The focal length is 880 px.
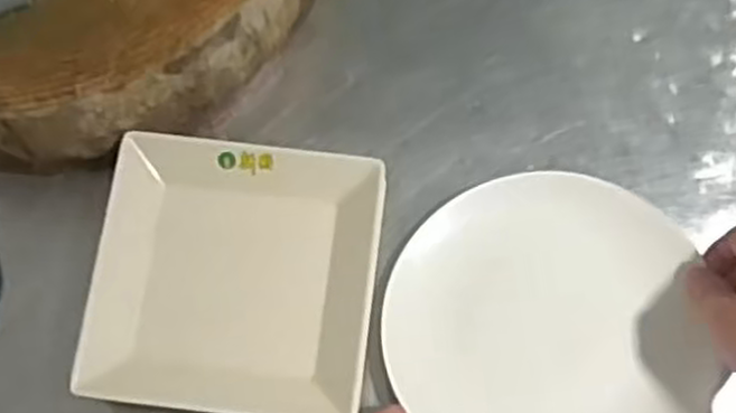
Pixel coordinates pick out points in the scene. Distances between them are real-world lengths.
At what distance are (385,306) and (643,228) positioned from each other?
0.629ft

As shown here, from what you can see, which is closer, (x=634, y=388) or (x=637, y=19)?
(x=634, y=388)

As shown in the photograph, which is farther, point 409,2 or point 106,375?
point 409,2

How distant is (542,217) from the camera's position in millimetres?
638

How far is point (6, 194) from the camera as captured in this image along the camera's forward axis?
26.40 inches

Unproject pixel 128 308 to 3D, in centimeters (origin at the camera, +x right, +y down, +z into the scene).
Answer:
(-16.4, 7.0, 59.7)

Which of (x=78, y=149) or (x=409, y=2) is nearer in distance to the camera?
(x=78, y=149)

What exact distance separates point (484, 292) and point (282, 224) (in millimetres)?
152

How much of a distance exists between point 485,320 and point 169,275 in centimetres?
22.4

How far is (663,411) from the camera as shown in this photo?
1.871 feet

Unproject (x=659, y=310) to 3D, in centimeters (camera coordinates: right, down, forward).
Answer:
(20.1, 7.2, 60.0)

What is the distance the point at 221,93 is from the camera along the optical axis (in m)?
0.650

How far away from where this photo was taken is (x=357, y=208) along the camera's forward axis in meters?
0.612

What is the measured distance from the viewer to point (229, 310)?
2.010 feet

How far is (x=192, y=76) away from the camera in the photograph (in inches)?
23.70

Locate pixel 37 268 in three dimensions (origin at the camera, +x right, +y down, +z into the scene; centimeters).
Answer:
(-24.5, 4.6, 64.9)

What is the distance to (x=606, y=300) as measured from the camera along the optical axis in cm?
61.0

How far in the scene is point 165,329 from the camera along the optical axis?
23.67 inches

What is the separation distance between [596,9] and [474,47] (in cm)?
10.3

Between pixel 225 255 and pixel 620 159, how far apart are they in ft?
1.015

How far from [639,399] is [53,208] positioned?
1.470ft
